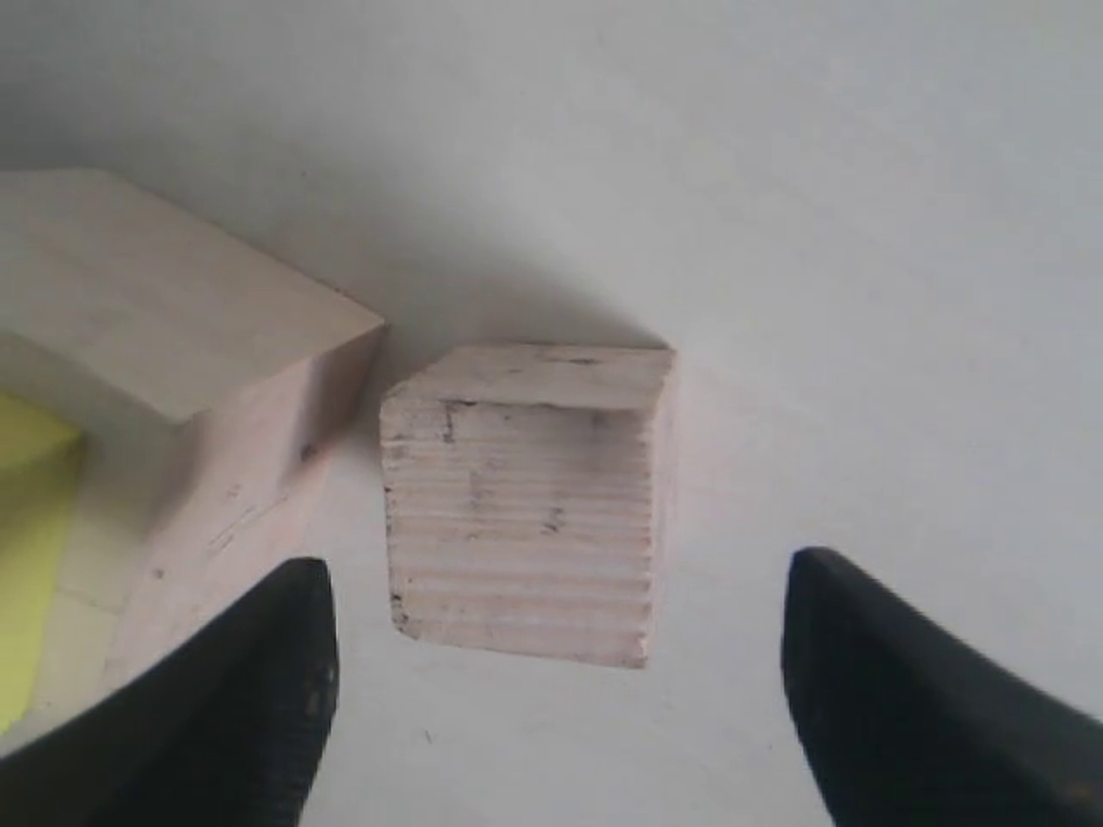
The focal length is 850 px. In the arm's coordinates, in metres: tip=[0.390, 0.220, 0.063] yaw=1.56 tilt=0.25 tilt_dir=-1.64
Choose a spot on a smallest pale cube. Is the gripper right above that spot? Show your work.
Smallest pale cube: at (526, 452)
Where the gripper would land: (599, 512)
Gap right in the picture ~ -0.013 m
Gap up in the picture ~ 0.009 m
Picture right, in the arm's axes = (cos(yaw), sin(yaw)) = (cos(1.56), sin(1.56)) = (0.011, 1.000)
Picture up, in the arm's axes = (-sin(yaw), cos(yaw)) = (-1.000, 0.011)
Move = gap right * picture right + gap up * picture up = -0.013 * (0.011, 1.000) + 0.009 * (-1.000, 0.011) = (-0.009, -0.013) m
Goal = tip + move = (0.390, 0.220) + (-0.009, -0.013) = (0.381, 0.207) m
Length of the move = sqrt((-0.009)**2 + (-0.013)**2) = 0.016 m
Lined up (within 0.02 m)? 0.016 < 0.02, so yes
